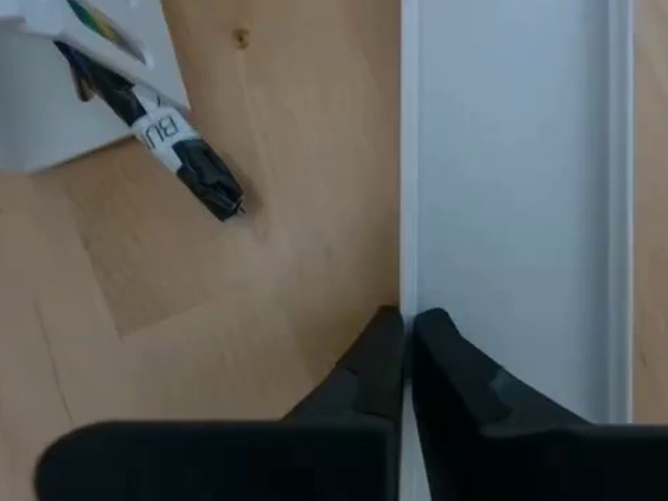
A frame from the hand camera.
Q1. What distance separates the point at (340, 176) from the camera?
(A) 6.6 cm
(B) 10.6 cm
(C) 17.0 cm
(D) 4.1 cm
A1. (B) 10.6 cm

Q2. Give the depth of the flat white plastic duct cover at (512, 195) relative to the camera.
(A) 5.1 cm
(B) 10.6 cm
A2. (B) 10.6 cm

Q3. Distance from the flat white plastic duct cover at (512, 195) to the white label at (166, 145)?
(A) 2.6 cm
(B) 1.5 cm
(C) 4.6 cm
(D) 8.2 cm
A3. (D) 8.2 cm

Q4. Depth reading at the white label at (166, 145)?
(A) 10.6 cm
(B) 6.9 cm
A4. (A) 10.6 cm

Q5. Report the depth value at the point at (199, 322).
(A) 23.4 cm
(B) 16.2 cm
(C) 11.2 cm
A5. (C) 11.2 cm

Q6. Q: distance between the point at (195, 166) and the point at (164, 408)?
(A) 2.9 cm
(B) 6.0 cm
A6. (B) 6.0 cm

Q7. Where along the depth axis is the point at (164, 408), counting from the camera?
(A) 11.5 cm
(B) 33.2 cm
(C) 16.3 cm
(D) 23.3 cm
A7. (A) 11.5 cm

